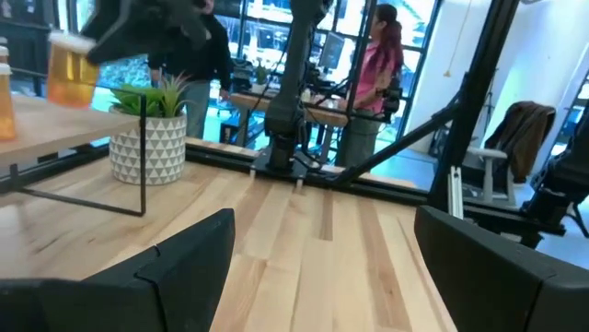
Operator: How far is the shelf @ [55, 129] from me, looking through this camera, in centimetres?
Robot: ~29.9 centimetres
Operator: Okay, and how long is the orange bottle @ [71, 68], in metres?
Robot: ~0.066 metres
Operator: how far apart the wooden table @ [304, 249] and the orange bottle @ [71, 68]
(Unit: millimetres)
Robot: ~348 millimetres
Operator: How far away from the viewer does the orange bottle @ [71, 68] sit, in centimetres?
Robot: ~28.5 centimetres
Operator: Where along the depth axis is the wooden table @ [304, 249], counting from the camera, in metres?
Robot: ~0.437 metres
